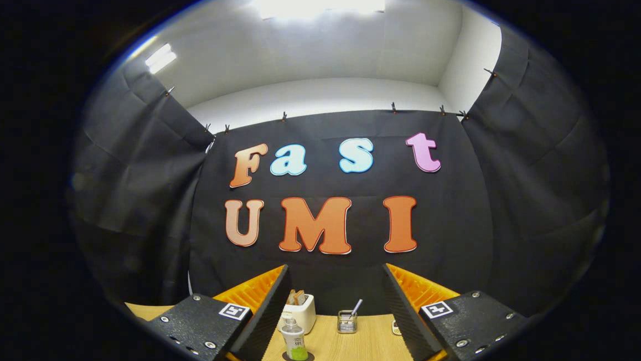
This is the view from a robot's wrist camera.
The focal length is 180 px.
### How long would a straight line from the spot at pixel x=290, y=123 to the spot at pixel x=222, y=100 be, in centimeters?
160.6

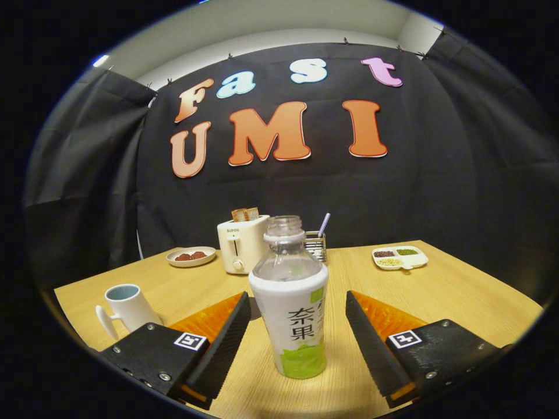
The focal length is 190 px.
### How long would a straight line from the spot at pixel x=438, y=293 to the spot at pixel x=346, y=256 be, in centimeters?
31.5

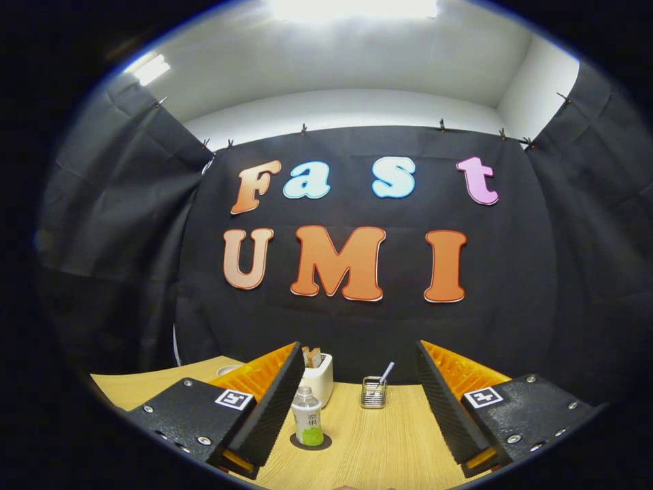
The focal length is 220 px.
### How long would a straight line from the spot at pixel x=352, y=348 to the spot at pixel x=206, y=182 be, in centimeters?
130.3

